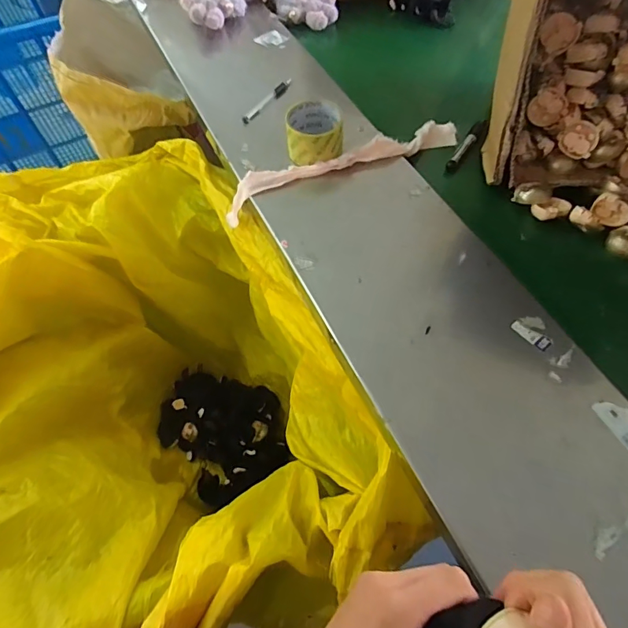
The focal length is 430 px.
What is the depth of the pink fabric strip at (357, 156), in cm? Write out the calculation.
Edge pixels: (225, 215), (456, 129)
Real size ≈ 38.8 cm
Apparent size = sqrt((456 - 225)^2 + (215 - 129)^2) = 246 px
Depth = focal length * real size / apparent size = 430 * 38.8 / 246 = 67.8 cm
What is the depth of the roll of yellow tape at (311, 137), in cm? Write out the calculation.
Edge pixels: (312, 101), (312, 164)
Real size ≈ 9.6 cm
Apparent size = 164 - 101 = 63 px
Depth = focal length * real size / apparent size = 430 * 9.6 / 63 = 65.5 cm
